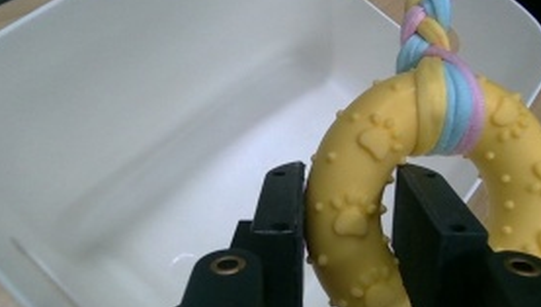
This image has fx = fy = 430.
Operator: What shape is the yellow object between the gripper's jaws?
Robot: A ring
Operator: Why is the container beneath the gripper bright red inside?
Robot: The container isn't red inside; it is white.
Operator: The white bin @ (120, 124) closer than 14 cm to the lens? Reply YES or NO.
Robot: NO
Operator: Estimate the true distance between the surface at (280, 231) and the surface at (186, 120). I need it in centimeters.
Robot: 25.5 cm
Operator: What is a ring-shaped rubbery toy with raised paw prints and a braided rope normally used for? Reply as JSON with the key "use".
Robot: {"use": "for a pet, such as a dog, to chew and play with"}
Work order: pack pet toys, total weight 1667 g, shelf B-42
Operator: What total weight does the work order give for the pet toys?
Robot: The work order gives a total weight of 1667 g.
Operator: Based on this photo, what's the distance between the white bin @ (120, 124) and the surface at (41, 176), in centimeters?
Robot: 5.3 cm
